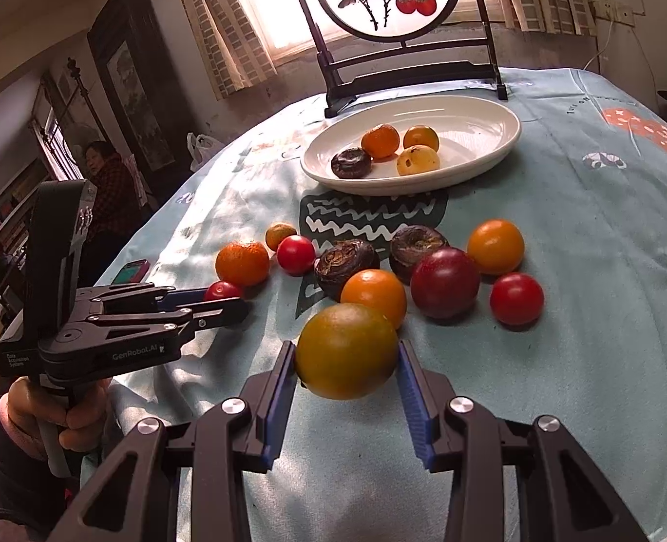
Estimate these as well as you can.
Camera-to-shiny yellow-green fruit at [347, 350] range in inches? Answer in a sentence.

The shiny yellow-green fruit at [347, 350] sits about 3.9 inches away.

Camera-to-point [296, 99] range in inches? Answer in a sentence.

Point [296, 99] sits about 49.0 inches away.

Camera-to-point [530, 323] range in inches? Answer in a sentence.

Point [530, 323] sits about 5.5 inches away.

